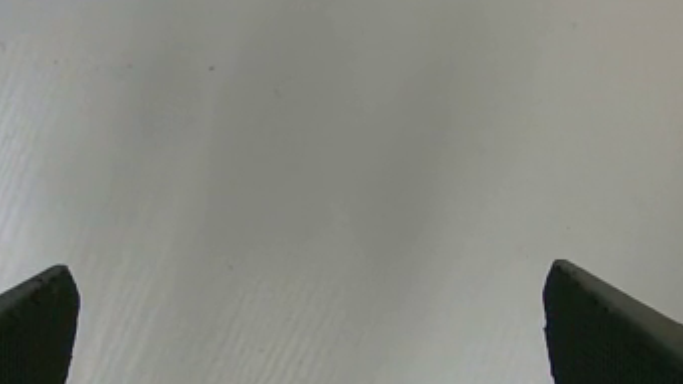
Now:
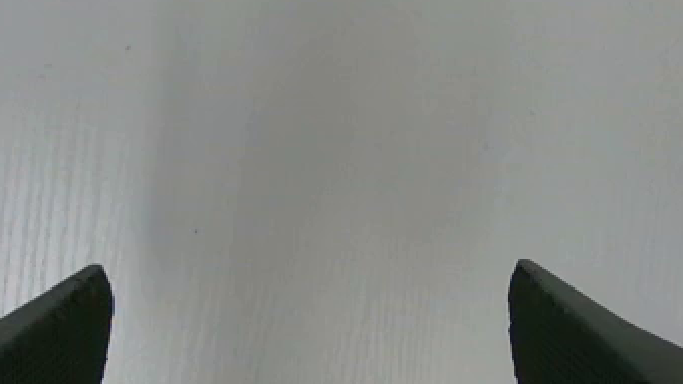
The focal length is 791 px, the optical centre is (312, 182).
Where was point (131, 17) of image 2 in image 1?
[225, 39]
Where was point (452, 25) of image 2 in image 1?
[522, 126]
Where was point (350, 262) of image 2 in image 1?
[369, 330]
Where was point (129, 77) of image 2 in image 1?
[207, 98]
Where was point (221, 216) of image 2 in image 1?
[261, 258]
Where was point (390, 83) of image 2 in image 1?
[451, 168]
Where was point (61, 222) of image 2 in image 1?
[102, 226]
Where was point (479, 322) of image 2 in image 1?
out of view
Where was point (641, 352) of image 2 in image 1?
on the gripper
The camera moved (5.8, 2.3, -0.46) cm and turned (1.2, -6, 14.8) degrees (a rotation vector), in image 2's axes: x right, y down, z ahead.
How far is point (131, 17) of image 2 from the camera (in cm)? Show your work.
In image 1: (225, 39)
Lens distortion: small
Corrected for the turn = (225, 39) rotated by (-1.2, 6, -14.8) degrees = (276, 73)
Shift in x = 276 - 131 = 145 px
Pixels from centre = 276 - 312 = -36 px
Depth = (focal length × move right - pixels from centre × move ahead) / shift = (791 × 5.8 - (-36) × (-0.46)) / 145 = (4587.8 - 16.56) / 145 = 4571.24 / 145 = 31.5 cm
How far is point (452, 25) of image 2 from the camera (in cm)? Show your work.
In image 1: (522, 126)
Lens distortion: small
Corrected for the turn = (522, 126) rotated by (-1.2, 6, -14.8) degrees = (592, 77)
Shift in x = 592 - 452 = 140 px
Pixels from centre = 592 - 312 = 280 px
Depth = (focal length × move right - pixels from centre × move ahead) / shift = (791 × 5.8 - 280 × (-0.46)) / 140 = (4587.8 - (-128.8)) / 140 = 4716.6 / 140 = 33.7 cm
